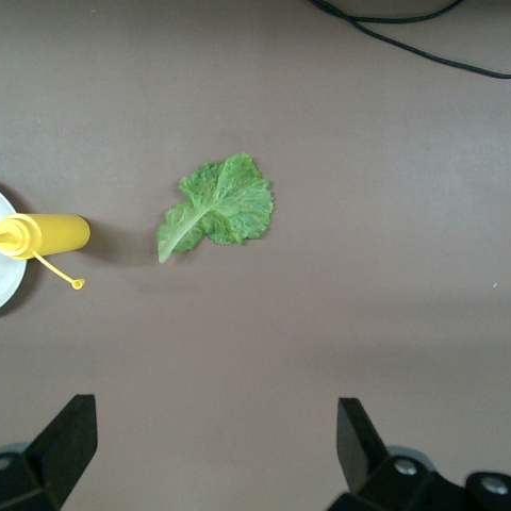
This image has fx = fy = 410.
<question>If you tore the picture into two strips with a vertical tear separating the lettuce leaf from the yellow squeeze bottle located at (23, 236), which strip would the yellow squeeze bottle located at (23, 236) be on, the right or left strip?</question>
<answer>Left</answer>
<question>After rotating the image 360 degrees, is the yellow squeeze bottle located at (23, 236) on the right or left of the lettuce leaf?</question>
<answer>Left</answer>
